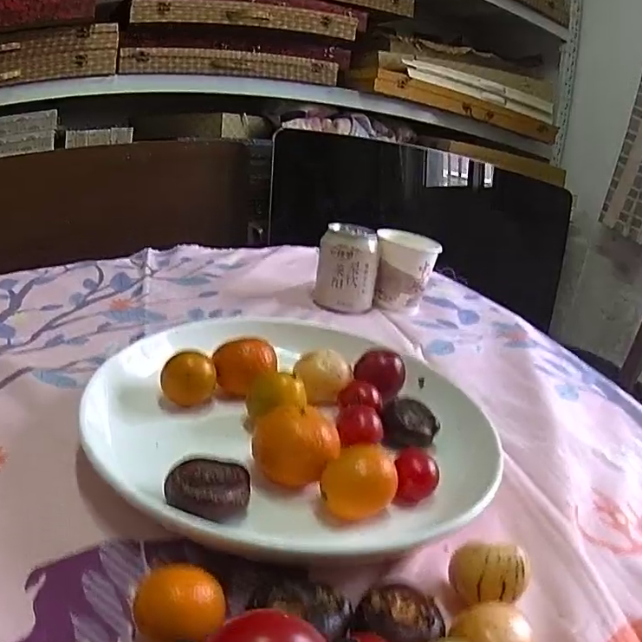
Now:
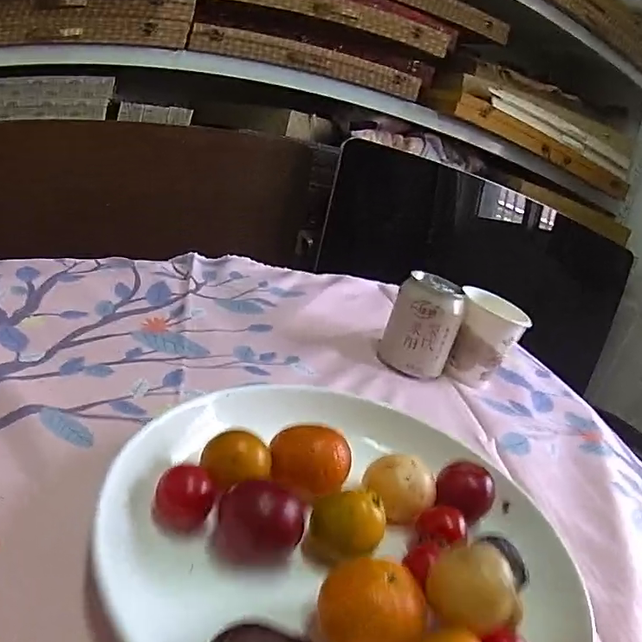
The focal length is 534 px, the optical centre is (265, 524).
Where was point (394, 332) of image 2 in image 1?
[323, 277]
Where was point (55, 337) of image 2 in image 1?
[38, 324]
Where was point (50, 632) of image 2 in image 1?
[54, 499]
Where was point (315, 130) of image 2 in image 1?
[249, 127]
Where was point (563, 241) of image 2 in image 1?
[503, 192]
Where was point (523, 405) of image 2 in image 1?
[450, 321]
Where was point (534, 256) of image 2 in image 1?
[481, 213]
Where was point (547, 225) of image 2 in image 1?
[489, 182]
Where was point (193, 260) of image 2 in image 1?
[148, 254]
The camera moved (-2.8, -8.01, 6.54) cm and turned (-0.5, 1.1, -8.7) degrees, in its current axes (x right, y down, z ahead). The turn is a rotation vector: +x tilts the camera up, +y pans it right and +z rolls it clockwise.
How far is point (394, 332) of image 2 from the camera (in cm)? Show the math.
In image 1: (323, 277)
Lens distortion: too large to triangulate
Depth: about 45.7 cm
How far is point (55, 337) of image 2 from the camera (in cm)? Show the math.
In image 1: (38, 324)
Lens distortion: too large to triangulate
Depth: about 39.7 cm
